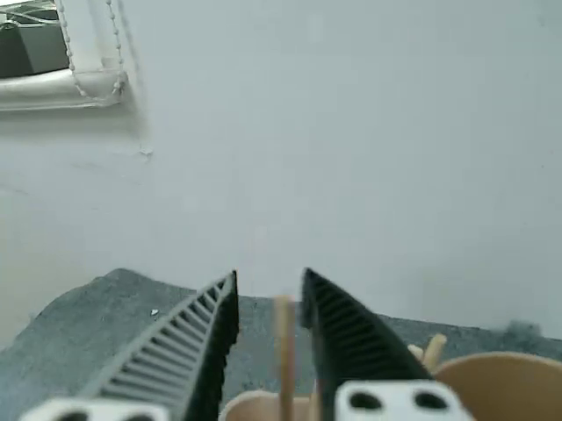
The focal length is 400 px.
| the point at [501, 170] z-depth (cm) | 33 |
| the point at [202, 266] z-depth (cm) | 49 |
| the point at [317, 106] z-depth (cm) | 35 |
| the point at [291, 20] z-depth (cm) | 33 |
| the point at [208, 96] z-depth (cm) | 38 |
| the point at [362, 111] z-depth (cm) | 34 |
